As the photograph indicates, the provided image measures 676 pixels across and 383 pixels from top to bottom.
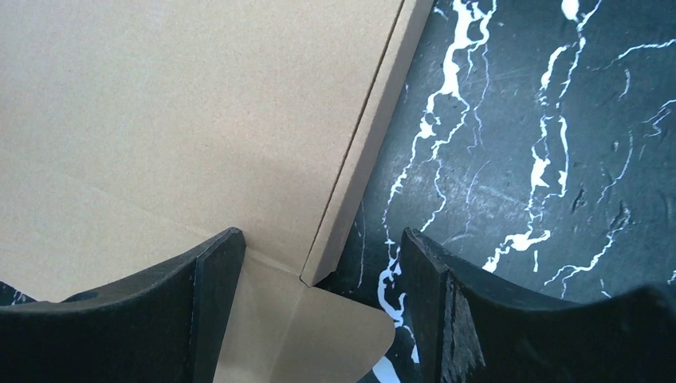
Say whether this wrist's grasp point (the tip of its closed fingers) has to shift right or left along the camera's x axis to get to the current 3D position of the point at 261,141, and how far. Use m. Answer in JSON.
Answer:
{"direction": "left", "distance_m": 0.026}

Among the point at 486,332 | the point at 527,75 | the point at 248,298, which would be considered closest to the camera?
the point at 486,332

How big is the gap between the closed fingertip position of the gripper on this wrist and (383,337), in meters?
0.055

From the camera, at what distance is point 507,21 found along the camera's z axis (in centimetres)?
19.9

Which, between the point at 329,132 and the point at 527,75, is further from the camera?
the point at 527,75

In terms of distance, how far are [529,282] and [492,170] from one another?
63 mm

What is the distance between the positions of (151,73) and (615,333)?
0.193 metres

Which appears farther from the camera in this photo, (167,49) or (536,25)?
(536,25)

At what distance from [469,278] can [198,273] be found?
7.6 cm

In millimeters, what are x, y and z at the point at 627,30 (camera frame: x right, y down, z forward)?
(157, -89, 186)

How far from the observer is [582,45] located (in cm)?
19.0

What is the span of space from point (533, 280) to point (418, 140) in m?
0.099

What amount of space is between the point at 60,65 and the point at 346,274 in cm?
18.9

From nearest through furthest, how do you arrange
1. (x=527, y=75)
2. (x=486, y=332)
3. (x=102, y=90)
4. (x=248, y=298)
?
(x=486, y=332)
(x=248, y=298)
(x=102, y=90)
(x=527, y=75)

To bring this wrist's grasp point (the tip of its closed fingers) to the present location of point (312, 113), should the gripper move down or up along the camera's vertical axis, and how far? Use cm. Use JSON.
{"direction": "up", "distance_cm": 5.3}

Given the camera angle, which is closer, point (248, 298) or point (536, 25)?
point (248, 298)

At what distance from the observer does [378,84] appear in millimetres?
147

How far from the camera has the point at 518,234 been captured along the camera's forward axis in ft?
0.614

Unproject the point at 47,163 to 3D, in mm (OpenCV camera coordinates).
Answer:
(-148, -16, 174)

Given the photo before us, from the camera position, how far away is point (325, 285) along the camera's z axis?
205 mm

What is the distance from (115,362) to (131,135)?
0.435 feet

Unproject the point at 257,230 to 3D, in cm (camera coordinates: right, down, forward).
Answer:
(-3.5, 1.5, 15.0)

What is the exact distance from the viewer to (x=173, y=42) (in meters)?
0.166

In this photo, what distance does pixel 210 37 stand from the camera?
163 mm

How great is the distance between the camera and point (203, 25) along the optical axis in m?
0.164

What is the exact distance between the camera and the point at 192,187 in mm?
158

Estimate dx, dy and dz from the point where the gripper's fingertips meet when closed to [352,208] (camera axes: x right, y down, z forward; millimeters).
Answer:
(15, -11, 32)
